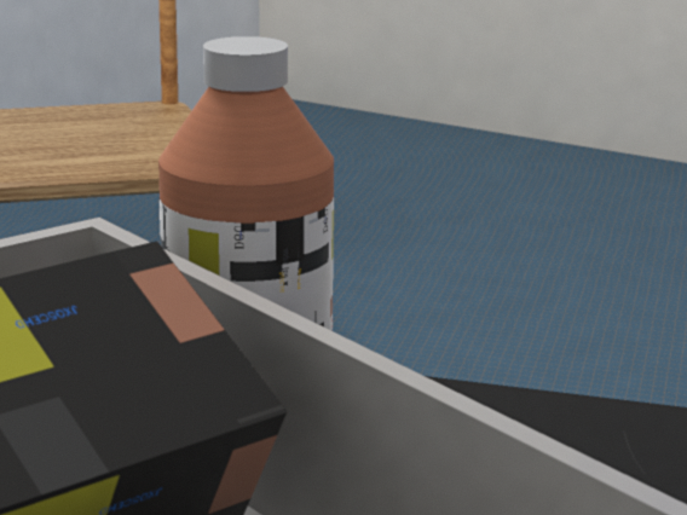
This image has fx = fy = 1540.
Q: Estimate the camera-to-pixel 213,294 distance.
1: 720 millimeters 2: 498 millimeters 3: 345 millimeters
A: 2
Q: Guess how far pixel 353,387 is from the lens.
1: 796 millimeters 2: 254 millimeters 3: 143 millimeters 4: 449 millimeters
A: 4
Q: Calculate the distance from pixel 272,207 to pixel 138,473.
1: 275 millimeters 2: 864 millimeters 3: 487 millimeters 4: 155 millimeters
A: 4
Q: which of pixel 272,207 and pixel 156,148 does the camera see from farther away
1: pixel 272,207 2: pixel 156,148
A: 2
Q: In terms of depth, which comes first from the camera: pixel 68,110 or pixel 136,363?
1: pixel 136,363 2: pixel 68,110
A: 1
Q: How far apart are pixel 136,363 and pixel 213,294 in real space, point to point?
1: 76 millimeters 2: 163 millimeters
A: 1
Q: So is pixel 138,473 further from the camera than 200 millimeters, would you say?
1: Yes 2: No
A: 1
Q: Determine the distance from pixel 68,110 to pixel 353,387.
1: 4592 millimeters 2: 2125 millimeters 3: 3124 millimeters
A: 2
